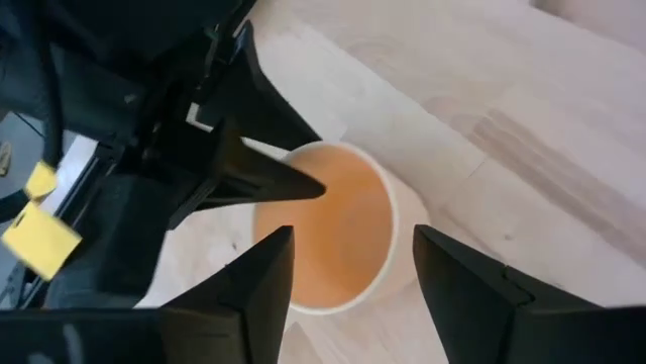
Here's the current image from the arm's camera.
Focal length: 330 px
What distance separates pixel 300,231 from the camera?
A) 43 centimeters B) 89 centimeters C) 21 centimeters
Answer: C) 21 centimeters
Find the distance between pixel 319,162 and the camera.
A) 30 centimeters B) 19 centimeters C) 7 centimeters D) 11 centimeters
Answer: B) 19 centimeters
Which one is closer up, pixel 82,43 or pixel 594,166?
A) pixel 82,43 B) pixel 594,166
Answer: A) pixel 82,43
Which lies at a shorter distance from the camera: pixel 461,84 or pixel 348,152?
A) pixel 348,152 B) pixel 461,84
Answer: A) pixel 348,152
